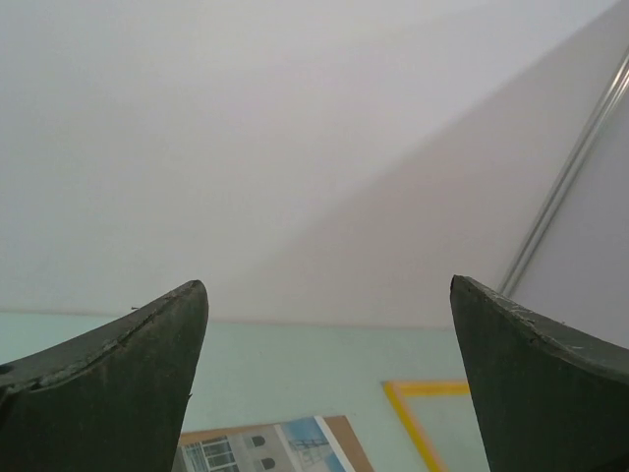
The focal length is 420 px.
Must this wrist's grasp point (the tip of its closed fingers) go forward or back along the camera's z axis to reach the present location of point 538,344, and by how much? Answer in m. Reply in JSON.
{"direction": "back", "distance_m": 0.062}

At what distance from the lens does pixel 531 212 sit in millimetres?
979

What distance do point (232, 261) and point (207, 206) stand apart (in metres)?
0.118

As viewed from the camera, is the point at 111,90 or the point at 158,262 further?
the point at 158,262

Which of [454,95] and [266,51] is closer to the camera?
[266,51]

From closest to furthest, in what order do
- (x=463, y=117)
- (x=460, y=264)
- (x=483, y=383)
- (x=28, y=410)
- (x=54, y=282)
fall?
(x=28, y=410) < (x=483, y=383) < (x=54, y=282) < (x=463, y=117) < (x=460, y=264)

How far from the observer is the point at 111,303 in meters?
0.736

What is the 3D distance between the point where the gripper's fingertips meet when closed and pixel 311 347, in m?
0.715

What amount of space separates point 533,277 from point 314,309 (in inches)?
21.74

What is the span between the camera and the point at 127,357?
0.321 ft

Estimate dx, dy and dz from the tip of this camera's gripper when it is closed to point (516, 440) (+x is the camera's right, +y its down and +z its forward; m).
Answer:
(0.042, 0.029, -0.053)

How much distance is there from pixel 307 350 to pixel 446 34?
62.1cm

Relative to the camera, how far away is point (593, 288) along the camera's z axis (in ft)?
2.880

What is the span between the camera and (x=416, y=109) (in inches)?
29.46

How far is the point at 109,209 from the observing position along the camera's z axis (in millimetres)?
663

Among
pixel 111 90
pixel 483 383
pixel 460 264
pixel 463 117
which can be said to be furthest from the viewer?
pixel 460 264

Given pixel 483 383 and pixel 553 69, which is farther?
pixel 553 69

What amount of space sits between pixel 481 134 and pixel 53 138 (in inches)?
28.71

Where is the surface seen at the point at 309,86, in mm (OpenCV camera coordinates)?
(-8, -237, 669)

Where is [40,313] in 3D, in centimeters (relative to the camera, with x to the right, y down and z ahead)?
(-44.6, 12.6, 70.3)

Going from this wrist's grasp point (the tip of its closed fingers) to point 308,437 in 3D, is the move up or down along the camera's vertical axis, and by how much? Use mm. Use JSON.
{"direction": "down", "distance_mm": 285}

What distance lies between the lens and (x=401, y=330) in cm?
99.2

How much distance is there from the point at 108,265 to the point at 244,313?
26.0 cm

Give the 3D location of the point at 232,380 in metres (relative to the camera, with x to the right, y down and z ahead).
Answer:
(-0.134, 0.236, 0.696)

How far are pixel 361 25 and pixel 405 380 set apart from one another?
0.648 metres

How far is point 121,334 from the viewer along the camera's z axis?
0.316ft

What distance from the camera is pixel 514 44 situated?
74.8 centimetres
